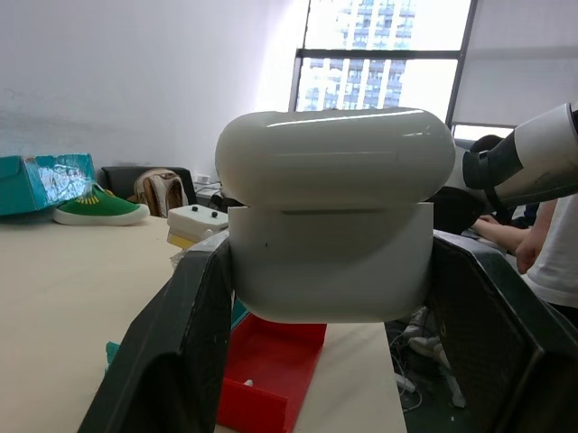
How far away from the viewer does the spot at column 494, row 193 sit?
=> ~32.0 centimeters.
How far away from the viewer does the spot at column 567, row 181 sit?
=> ~28.9 centimeters.
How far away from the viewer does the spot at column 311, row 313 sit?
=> ~8.9 centimeters.
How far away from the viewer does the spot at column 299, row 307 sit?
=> ~8.9 centimeters.
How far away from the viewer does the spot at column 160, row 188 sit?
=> ~113.6 centimeters.
